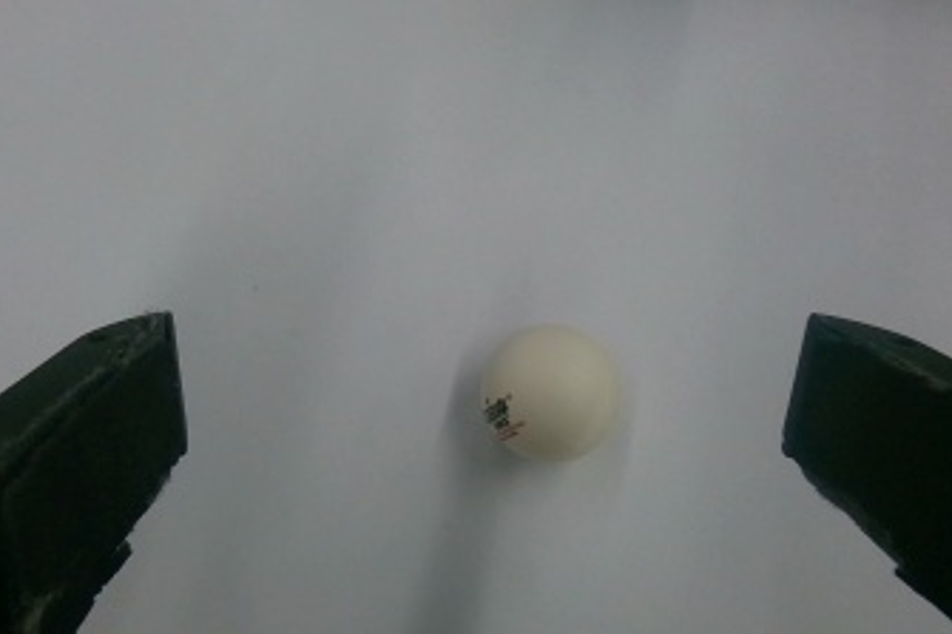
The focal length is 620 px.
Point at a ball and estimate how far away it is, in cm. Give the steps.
Location: (549, 390)
Edge pixels: (481, 393), (618, 393)
Apparent size = 618 - 481 = 137 px
Actual size ≈ 3.8 cm
Distance from the camera = focal length × actual size / apparent size = 620 × 3.8 / 137 = 17.2 cm
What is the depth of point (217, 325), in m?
0.223
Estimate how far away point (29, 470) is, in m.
0.055
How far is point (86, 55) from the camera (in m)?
0.280
